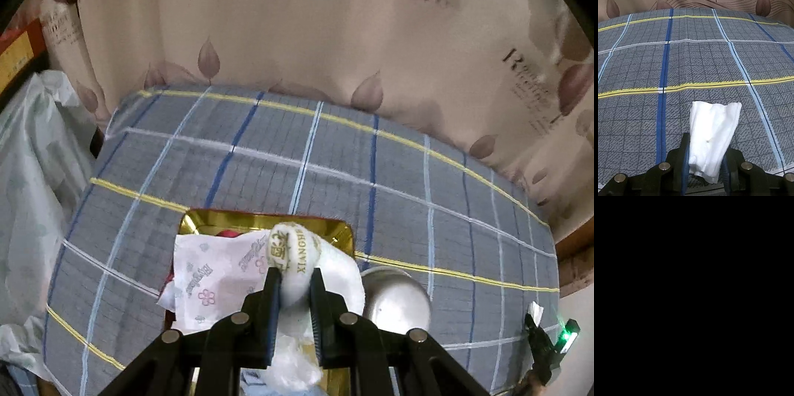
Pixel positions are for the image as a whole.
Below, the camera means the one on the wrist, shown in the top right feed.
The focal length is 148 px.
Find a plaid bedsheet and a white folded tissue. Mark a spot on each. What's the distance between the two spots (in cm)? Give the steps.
Plaid bedsheet: pixel (608, 129), depth ≈ 12.6 cm
White folded tissue: pixel (713, 129), depth ≈ 10.9 cm
Offset in the image plane ≈ 10.5 cm
Depth offset = 12.6 − 10.9 = 1.7 cm
Straight-line distance = √(offset in the image plane² + depth offset²) = √(10.5² + 1.7²) = 10.6 cm
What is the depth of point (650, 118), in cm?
13.8
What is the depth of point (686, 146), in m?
0.097
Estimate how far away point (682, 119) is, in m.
0.139
